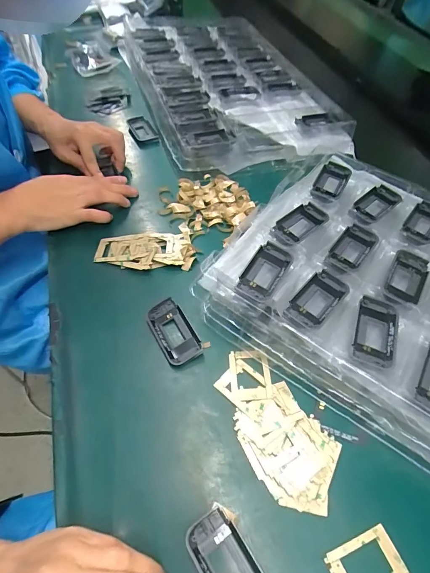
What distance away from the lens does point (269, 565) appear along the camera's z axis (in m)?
0.25

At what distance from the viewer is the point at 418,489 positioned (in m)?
0.29

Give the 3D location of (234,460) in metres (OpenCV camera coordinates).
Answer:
(0.017, 0.153, 0.294)

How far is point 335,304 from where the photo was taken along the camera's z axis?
0.32m

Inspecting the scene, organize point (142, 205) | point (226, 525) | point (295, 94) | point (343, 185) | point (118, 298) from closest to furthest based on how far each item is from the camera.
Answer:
point (226, 525) → point (118, 298) → point (343, 185) → point (142, 205) → point (295, 94)

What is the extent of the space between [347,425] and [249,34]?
0.83m

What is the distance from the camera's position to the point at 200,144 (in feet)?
1.61

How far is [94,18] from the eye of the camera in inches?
31.79

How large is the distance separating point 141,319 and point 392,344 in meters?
0.25

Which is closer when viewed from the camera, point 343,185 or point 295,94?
point 343,185

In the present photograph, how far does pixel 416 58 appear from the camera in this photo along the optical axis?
1.41m

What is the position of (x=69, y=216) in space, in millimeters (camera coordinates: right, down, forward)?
(-187, -89, 429)

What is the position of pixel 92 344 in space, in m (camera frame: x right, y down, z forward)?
(-0.131, 0.062, 0.359)

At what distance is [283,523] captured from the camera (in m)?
0.27

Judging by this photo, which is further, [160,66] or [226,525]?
[160,66]

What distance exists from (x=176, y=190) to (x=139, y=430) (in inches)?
12.95

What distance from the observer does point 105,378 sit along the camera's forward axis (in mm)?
337

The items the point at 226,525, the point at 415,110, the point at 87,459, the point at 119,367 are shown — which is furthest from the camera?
the point at 415,110

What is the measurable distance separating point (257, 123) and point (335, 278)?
1.099 feet

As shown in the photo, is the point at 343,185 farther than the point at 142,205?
No

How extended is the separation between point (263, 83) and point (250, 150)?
20.0 centimetres

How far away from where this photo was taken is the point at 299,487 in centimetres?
27.8

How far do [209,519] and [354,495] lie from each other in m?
0.12
